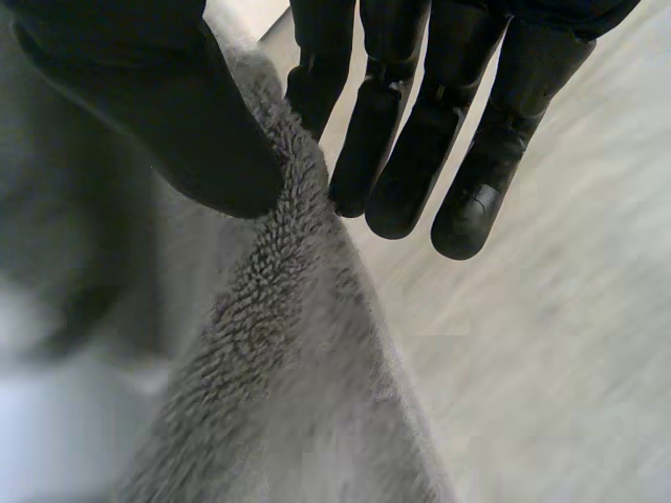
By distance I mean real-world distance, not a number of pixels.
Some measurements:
- Next, the distance between the point at (421, 345) and the point at (603, 481). A rough figure will do.
- 28cm
- How far back from the lens is the point at (584, 422)? A rough figure will do.
- 55cm
- need distance the point at (584, 422) to the point at (580, 346)
A rough figure will do.
- 10cm
- Depth reading at the point at (421, 345)? A rough figure will do.
- 64cm
- Roughly how far is the point at (470, 389) from the point at (626, 447) in the actual scene? A rough figure will do.
- 20cm
- What's the distance from my viewpoint to the point at (603, 481)? A rough figure will do.
- 53cm
